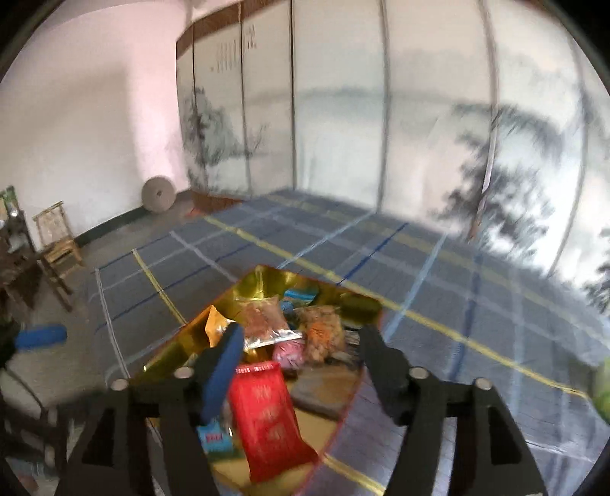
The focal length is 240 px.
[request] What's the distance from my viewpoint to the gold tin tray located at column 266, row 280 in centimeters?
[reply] 31.8 centimeters.
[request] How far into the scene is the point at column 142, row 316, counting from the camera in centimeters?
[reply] 28.6 centimeters.
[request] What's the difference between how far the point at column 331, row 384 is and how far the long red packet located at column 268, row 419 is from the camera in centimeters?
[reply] 3.8 centimeters.
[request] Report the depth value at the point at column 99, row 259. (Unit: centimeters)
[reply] 166.4 centimeters.
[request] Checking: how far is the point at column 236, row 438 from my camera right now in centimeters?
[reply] 14.8 centimeters.
